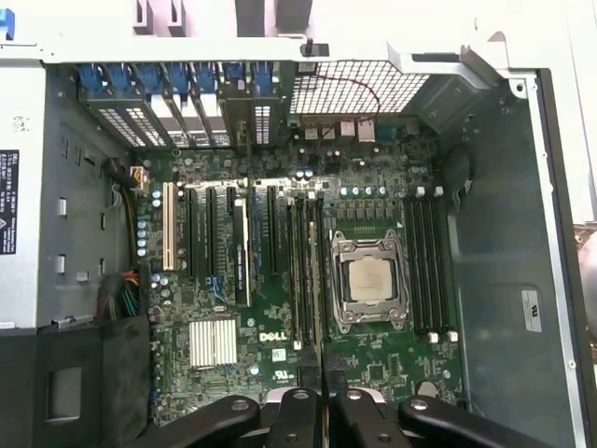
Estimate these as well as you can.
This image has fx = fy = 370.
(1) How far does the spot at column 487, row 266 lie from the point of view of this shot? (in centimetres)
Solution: Its depth is about 33.1 centimetres.
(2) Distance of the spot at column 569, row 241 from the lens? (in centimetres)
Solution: Roughly 24.3 centimetres from the viewpoint.
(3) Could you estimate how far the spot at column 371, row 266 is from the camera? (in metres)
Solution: The spot at column 371, row 266 sits about 0.375 metres away.
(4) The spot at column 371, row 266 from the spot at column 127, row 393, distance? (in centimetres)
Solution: About 24.2 centimetres apart.
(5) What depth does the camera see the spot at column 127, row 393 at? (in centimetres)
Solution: Depth: 27.8 centimetres.
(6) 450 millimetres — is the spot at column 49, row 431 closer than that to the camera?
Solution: yes
